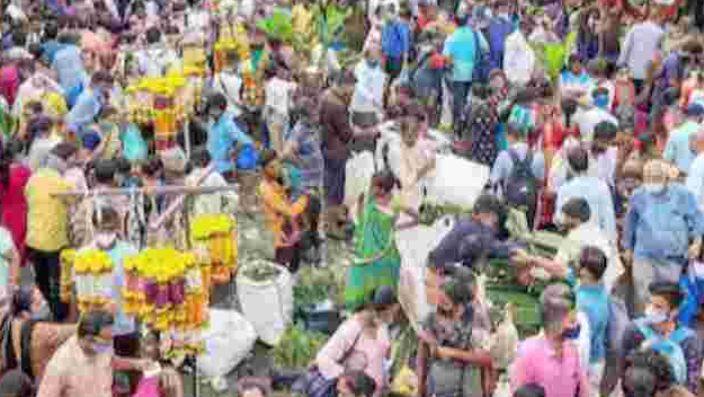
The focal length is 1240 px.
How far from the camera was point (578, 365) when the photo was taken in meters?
5.65

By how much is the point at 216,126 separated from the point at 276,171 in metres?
0.99

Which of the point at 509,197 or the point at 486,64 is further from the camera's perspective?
the point at 486,64

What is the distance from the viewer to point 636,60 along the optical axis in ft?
40.0

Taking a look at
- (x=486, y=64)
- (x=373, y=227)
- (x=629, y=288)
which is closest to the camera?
(x=373, y=227)

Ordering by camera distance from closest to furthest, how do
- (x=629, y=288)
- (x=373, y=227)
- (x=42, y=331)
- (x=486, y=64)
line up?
(x=42, y=331) < (x=373, y=227) < (x=629, y=288) < (x=486, y=64)

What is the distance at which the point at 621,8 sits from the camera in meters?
15.3

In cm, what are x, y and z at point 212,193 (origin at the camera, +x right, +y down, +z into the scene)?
(-82, -3, 726)

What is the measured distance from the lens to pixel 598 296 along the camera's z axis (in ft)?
20.4

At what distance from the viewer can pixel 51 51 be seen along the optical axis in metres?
11.0

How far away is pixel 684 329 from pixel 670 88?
5750mm

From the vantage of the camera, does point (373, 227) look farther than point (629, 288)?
No

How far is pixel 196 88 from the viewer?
10.2 meters

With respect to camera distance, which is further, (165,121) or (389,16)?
(389,16)

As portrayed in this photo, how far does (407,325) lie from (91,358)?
6.99 feet

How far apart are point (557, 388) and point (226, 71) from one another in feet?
18.8

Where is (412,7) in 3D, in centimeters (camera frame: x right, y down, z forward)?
(72, -225, 1462)

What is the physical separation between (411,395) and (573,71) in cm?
493

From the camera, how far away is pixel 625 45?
12.3m

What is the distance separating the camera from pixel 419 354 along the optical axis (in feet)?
20.2

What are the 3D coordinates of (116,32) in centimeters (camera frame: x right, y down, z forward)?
(-258, -182, 1345)

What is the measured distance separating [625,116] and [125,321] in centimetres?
590

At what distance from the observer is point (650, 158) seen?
8.67 metres
